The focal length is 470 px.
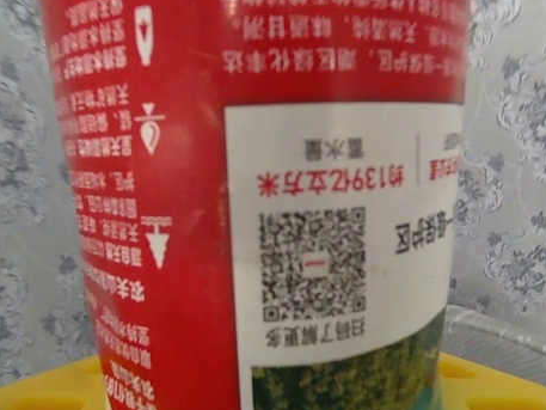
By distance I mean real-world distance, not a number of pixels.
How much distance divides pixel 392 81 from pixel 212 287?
1.01 inches

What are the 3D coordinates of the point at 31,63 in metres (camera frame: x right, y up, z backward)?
(-0.130, 0.076, -0.250)

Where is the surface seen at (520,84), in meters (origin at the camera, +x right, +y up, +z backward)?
(0.146, 0.071, -0.274)

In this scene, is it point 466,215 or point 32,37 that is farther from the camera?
point 466,215

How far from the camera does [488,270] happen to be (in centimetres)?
36.1

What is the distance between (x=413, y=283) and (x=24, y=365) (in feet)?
0.859

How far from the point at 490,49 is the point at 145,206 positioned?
0.277 meters

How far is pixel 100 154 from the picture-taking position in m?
0.047

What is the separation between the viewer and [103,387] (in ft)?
0.238

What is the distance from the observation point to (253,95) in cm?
4.1

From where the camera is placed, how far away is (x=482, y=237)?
34.4cm

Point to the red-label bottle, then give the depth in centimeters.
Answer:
(265, 197), 4.2 centimeters

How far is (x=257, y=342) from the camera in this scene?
0.146 ft

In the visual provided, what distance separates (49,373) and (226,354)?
0.048 m

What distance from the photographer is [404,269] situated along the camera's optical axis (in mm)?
49

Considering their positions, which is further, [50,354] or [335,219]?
[50,354]

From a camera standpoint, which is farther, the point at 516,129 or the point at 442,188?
the point at 516,129

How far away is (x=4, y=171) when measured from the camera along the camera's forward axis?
0.776ft
